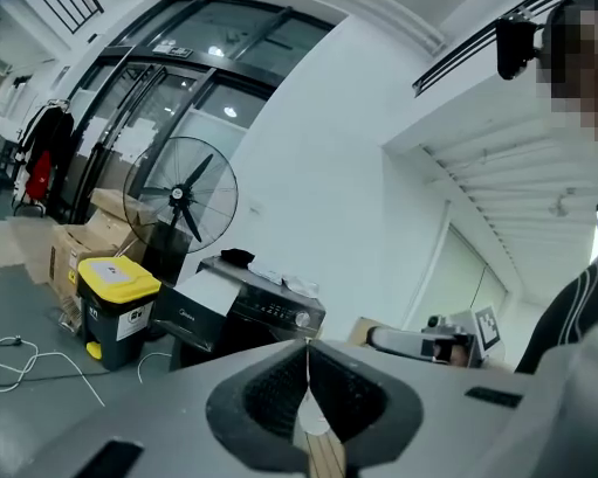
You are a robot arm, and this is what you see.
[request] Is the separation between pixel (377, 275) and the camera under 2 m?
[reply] Yes.
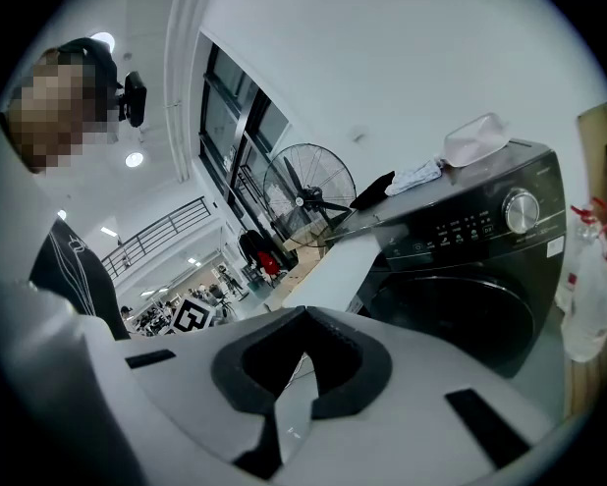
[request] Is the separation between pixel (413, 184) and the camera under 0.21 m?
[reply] No.
